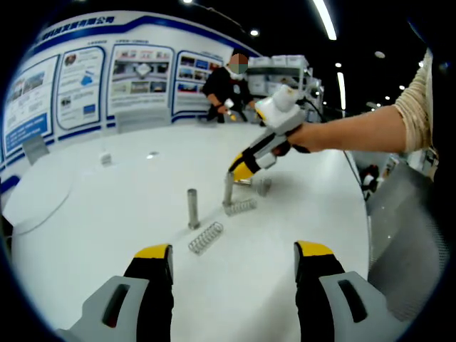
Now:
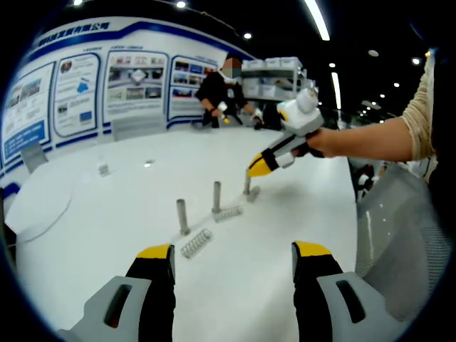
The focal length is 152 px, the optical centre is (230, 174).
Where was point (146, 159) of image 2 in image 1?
[150, 151]
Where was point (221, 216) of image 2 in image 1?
[232, 209]
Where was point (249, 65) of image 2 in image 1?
[255, 61]
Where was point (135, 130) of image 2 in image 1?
[140, 123]
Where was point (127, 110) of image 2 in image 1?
[131, 104]
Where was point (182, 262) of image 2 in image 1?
[191, 257]
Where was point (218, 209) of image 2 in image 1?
[229, 202]
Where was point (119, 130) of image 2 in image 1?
[123, 123]
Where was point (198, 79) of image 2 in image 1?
[203, 74]
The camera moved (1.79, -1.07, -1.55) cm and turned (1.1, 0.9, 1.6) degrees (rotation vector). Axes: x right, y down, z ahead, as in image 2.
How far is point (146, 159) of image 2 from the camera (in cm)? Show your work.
Match in image 1: (150, 151)
Lens distortion: too large to triangulate
Estimated depth ~ 48.6 cm
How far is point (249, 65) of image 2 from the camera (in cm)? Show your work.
Match in image 1: (255, 61)
Lens distortion: too large to triangulate
Estimated depth ~ 228.9 cm
